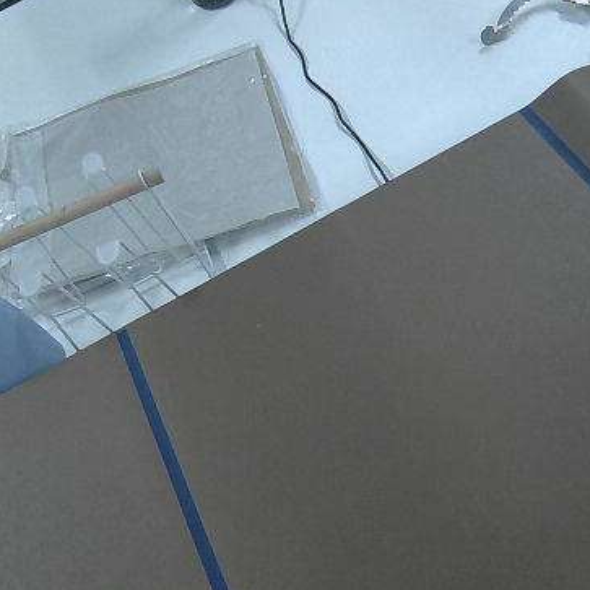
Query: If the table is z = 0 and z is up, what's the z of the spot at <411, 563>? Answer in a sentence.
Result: Relative to the table, the height of the spot at <411, 563> is 0 mm.
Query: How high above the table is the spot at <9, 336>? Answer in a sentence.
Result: Relative to the table, the height of the spot at <9, 336> is 28 mm.
